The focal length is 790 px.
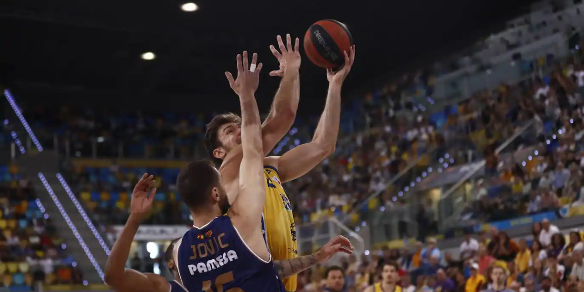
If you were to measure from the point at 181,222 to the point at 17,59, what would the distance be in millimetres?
6318

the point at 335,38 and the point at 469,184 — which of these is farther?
the point at 469,184

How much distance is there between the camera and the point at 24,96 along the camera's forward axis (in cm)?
2153

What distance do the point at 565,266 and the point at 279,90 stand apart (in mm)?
6070

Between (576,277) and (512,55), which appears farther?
(512,55)

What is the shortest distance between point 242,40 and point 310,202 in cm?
437

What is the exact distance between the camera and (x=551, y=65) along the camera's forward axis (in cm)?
1512

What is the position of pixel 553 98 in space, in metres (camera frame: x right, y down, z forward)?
(4.59, -0.84, 13.88)

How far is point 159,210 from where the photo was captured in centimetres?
1775

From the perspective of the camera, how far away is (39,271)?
14438 millimetres

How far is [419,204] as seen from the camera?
13555mm

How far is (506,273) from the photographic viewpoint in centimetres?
902

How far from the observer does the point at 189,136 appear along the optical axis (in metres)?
22.7

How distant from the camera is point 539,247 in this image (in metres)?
9.60

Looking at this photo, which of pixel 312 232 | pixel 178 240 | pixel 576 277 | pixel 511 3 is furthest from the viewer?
pixel 511 3

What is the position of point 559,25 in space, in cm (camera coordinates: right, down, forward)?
(536, -242, 1589)

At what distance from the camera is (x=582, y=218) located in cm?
1070

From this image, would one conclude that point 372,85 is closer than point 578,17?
No

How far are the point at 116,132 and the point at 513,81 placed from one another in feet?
36.3

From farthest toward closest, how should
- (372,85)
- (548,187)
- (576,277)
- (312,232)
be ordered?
(372,85)
(312,232)
(548,187)
(576,277)

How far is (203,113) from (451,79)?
28.2 ft

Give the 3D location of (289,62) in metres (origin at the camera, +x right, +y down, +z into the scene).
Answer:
(-0.01, -0.41, 3.91)

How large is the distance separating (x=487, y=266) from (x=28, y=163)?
39.7 feet
